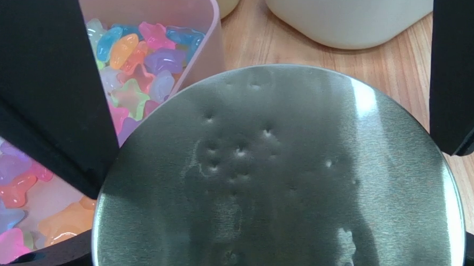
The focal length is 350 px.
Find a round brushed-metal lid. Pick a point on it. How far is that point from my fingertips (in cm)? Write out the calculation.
Where the fingertips would meet: at (279, 198), depth ≈ 14.9 cm
Round brushed-metal lid: at (280, 207), depth ≈ 7.3 cm
Forward = object depth - fingertip depth = 7.3 - 14.9 = -7.6 cm
Right of the fingertips ≈ 0.0 cm
Down from the fingertips ≈ -0.8 cm
Total distance = √(forward² + right² + down²) = √((-7.6)² + 0.0² + (-0.8)²) = 7.6 cm
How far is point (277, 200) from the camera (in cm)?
7.3
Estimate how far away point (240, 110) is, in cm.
8.2
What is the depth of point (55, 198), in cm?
14.6
